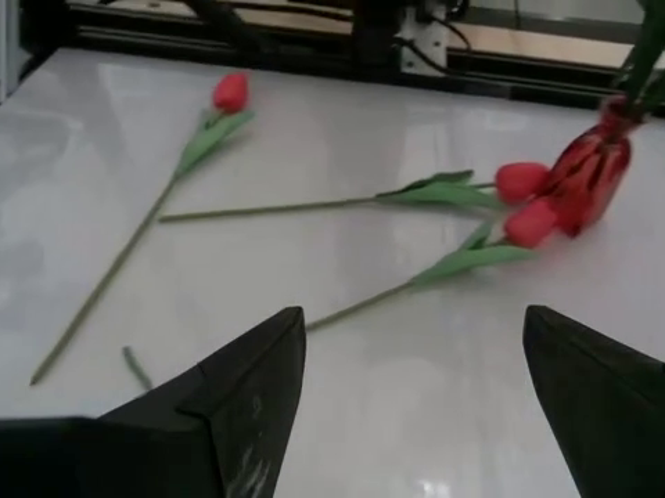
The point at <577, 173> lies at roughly 35.1 cm from the camera.
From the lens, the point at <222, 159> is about 42.8 cm away.
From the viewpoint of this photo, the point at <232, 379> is 7.0 cm away.
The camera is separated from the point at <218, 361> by 7.6 cm.
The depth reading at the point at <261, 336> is 8.7 cm.
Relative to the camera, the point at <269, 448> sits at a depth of 8.1 cm.
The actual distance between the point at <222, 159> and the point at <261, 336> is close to 36.7 cm.
